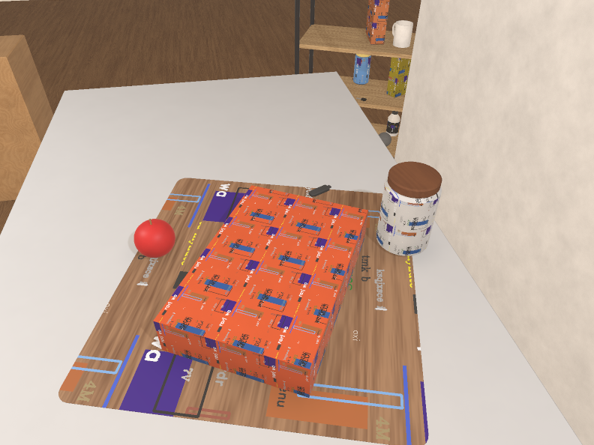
The camera is separated from the jar at (409, 207) by 650 mm.
Between pixel (401, 410) and the plug at (319, 190), the one that comes first in depth is pixel (401, 410).
From the lens, the box at (267, 289) is about 582 mm away.
Of the two, pixel (533, 440) and pixel (548, 16), the farther is pixel (548, 16).
Pixel (291, 246) appears at a camera distance of 643 mm.
By my estimate, pixel (208, 276) is 598 mm from the camera.
Pixel (245, 330) appears at a camera distance of 534 mm.
The camera sees pixel (487, 276) at a depth of 1049 mm.
